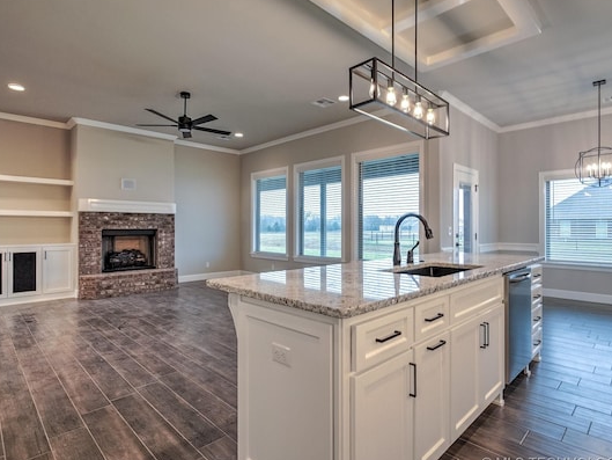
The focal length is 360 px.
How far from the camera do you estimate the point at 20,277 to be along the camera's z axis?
5.84 m

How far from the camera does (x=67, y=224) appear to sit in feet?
22.0

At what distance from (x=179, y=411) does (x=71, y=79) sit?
4.27 meters

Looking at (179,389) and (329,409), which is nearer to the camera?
(329,409)

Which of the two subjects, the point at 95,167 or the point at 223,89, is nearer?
the point at 223,89

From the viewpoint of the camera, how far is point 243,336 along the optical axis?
1.70 m

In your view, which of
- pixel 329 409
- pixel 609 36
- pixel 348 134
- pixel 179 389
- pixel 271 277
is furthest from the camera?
pixel 348 134

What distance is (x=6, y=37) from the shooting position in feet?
11.9

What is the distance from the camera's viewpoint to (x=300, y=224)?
7.17m

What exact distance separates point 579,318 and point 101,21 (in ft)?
20.7

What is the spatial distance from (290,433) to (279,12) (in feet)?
10.2

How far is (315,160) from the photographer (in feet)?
21.9

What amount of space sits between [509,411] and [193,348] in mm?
2810

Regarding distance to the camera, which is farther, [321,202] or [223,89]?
[321,202]

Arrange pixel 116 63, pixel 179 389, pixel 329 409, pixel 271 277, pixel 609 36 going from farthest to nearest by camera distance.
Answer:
pixel 116 63 → pixel 609 36 → pixel 179 389 → pixel 271 277 → pixel 329 409

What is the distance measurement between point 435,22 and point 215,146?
5927 millimetres

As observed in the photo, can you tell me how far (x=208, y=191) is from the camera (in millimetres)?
8209

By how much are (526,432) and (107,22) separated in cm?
452

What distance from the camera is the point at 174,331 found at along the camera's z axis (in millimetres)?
4234

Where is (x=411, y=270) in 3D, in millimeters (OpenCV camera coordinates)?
(813, 312, 2725)

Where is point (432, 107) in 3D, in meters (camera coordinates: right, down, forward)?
(0.95, -0.92, 2.64)

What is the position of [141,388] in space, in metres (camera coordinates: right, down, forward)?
(-1.25, 1.21, 2.80)

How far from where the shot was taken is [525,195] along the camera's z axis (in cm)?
610
